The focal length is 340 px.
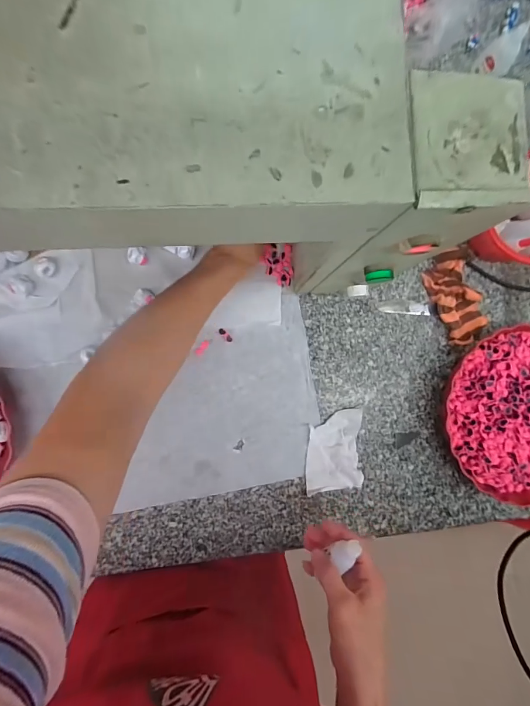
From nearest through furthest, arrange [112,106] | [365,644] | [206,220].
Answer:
[112,106]
[365,644]
[206,220]

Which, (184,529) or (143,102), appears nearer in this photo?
(143,102)

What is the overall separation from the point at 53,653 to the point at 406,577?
2.17 m

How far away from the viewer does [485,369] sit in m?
0.48

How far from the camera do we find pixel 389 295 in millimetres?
507

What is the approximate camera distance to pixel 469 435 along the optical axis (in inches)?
18.91

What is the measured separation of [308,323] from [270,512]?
10.72 inches

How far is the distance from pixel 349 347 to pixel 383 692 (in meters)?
0.36

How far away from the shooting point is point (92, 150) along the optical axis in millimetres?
186

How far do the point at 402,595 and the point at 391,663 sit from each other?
0.33 meters

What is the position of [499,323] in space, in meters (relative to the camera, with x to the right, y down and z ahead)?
(0.358, -0.045, 0.526)

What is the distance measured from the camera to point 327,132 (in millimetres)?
199

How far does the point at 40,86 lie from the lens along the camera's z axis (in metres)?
0.18

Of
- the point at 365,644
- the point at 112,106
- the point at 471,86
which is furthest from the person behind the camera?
the point at 365,644

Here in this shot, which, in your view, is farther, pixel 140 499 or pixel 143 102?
pixel 140 499

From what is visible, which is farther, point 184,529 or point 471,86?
point 184,529

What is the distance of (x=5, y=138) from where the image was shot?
18.2cm

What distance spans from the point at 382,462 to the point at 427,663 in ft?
6.48

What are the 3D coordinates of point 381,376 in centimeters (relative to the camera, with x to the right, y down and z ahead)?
(17.1, 3.5, 50.4)

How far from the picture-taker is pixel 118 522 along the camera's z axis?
461 mm

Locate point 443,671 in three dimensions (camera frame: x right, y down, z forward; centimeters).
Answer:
(87.6, 156.8, 169.5)

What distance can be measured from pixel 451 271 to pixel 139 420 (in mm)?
463

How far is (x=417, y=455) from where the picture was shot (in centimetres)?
50.7
